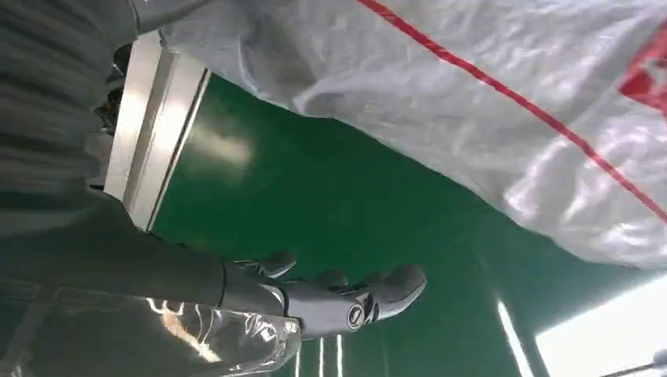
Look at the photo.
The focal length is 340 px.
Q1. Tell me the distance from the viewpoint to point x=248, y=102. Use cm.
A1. About 21.4 cm.

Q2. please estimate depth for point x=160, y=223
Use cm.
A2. Close to 30.0 cm.

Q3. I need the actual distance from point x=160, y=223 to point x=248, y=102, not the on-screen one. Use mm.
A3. approx 157 mm

